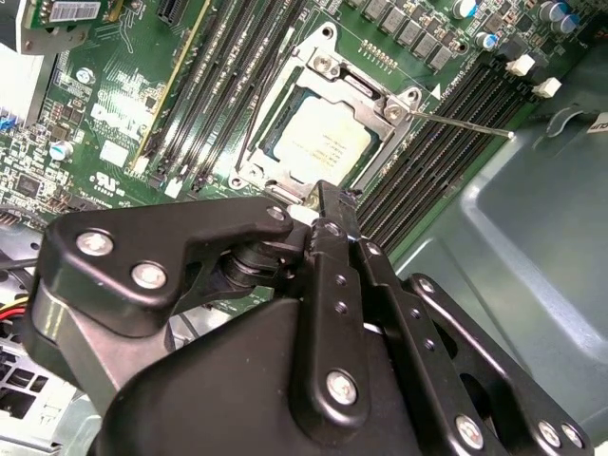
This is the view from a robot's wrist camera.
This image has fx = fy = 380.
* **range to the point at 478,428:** 3 inches
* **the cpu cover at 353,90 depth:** 8 inches
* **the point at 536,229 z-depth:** 7 inches
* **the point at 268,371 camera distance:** 3 inches
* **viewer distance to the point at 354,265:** 5 inches
